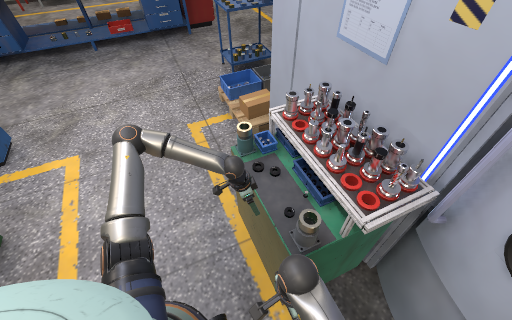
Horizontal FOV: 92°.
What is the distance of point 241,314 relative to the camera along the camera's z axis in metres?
1.41

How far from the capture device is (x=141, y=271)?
0.49 m

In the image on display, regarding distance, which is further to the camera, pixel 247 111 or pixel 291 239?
pixel 247 111

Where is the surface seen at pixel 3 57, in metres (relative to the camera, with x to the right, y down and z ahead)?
(-3.768, -1.530, 3.693)

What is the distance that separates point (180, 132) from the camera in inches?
97.72

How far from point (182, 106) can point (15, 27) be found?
288.5 centimetres

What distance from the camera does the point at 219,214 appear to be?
184.4 cm

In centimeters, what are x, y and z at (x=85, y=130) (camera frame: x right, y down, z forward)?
(-173.8, -30.1, 252.2)

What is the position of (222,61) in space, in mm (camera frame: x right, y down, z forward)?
(-463, -1361, 3420)

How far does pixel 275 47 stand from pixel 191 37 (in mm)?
2983

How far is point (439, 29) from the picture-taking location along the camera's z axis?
741 mm

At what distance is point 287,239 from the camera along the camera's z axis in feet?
3.11

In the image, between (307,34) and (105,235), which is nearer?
(105,235)

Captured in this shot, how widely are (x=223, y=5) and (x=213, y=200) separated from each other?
222.3 centimetres

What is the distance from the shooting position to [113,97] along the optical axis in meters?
2.93

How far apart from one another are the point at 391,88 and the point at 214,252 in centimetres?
138.5

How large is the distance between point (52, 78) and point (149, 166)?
7.645ft

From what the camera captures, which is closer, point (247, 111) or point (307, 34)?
point (307, 34)

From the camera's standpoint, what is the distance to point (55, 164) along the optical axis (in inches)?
86.94

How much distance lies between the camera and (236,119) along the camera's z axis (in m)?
2.61

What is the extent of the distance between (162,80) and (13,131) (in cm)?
160.7

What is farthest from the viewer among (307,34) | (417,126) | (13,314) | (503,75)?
(307,34)

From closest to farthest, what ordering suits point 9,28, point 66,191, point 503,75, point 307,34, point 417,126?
point 503,75
point 417,126
point 307,34
point 66,191
point 9,28
